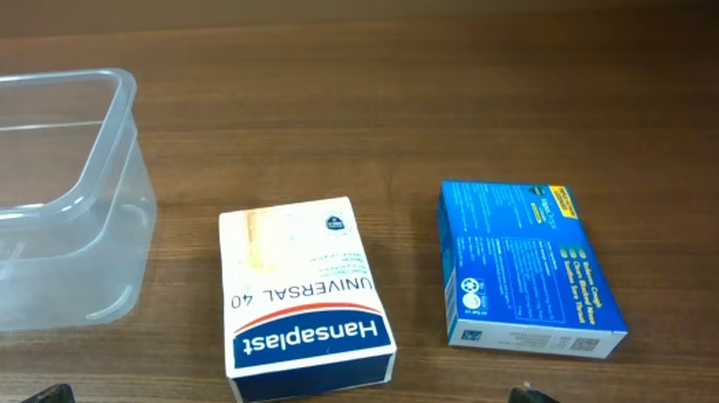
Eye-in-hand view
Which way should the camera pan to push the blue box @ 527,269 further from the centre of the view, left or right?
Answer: left
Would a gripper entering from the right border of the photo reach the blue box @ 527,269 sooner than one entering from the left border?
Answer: yes
